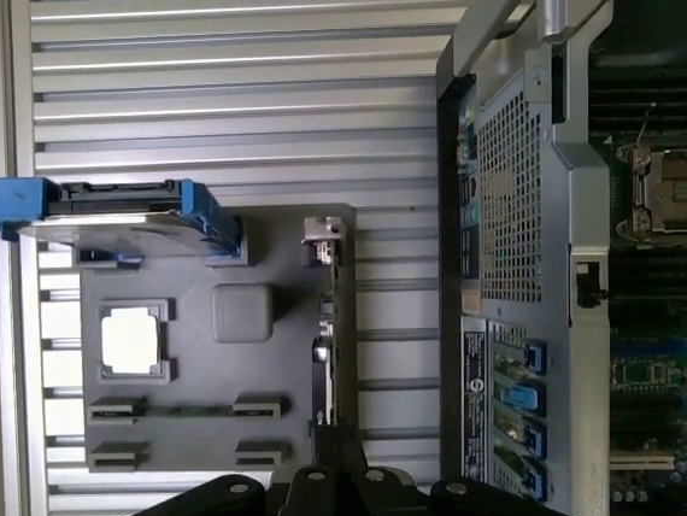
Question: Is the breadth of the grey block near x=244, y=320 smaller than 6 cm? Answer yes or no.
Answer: Yes.

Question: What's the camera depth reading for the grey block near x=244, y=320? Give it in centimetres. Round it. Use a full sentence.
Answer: The picture puts the grey block near x=244, y=320 at a depth of 23 cm.

